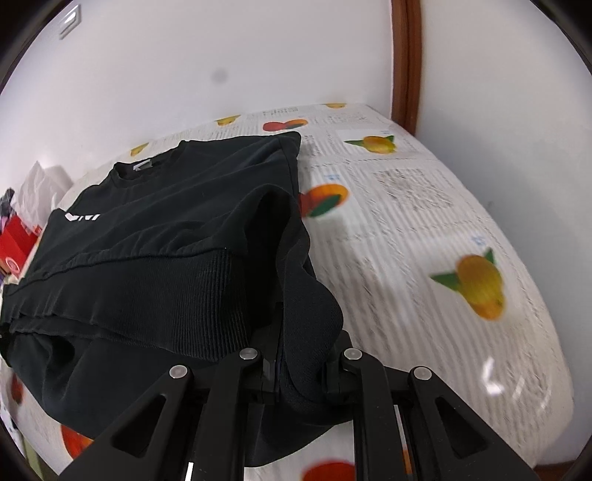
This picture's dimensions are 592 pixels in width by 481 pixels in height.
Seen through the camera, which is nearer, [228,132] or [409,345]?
[409,345]

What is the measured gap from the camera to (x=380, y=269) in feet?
0.547

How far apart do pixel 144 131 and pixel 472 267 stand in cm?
68.0

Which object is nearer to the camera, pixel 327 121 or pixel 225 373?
pixel 225 373

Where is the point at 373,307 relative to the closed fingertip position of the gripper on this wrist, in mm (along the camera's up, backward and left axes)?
(-2, -19, -49)

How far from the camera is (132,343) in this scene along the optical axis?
5.26 inches

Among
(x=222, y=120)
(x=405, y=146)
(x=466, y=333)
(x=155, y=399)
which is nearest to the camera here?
(x=155, y=399)

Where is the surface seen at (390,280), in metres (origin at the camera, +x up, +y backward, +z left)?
(-0.021, -0.160, -0.067)

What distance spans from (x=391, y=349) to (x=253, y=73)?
542 millimetres

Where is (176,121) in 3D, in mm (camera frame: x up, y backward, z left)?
(314, -427, 297)

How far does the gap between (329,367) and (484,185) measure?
1.417 ft

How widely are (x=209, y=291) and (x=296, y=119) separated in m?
0.388

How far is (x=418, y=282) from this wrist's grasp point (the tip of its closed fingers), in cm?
9.3

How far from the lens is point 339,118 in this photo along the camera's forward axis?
1.254 feet

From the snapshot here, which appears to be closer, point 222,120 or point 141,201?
point 141,201

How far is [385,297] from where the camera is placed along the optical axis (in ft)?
0.499

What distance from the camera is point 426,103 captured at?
383mm

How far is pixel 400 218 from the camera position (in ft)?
0.653

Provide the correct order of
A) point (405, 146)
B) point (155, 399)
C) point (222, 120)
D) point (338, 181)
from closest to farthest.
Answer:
point (155, 399)
point (338, 181)
point (405, 146)
point (222, 120)

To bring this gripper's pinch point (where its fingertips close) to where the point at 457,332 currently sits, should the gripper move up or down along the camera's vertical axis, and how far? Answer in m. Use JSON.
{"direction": "down", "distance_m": 0.021}

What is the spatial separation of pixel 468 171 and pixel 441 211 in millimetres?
253

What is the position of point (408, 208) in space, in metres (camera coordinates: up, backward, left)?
(0.043, -0.207, -0.108)

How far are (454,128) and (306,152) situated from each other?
0.326m

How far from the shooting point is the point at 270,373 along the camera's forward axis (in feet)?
0.231

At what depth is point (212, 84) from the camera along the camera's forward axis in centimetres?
38.4

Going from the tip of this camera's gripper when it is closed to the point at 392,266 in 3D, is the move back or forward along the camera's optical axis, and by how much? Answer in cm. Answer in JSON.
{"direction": "forward", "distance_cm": 3.8}

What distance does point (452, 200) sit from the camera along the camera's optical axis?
213 mm
